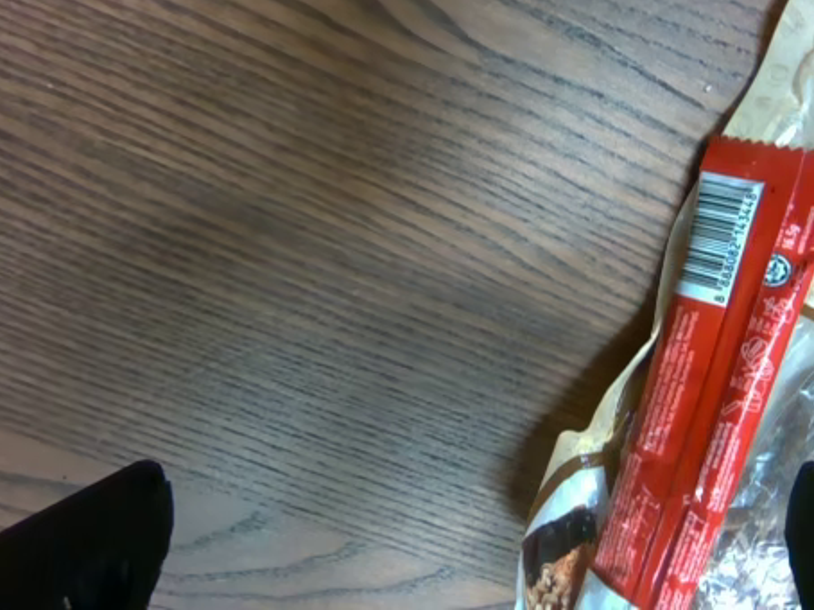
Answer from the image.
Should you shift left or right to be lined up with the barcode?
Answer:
right
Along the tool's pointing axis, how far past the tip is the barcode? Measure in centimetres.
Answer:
roughly 7.4 cm
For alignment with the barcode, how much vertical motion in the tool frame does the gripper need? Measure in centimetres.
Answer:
2.8 cm up
